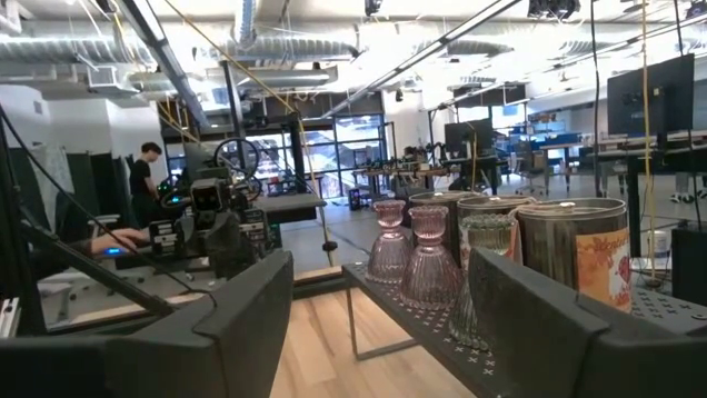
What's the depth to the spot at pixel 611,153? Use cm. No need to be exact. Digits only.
254

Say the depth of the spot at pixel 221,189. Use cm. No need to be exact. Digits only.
59

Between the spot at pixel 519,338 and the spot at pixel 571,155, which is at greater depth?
spot at pixel 571,155

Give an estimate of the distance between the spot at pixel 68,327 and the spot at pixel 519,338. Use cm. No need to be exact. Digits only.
87

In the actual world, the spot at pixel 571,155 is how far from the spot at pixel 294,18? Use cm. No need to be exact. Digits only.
428

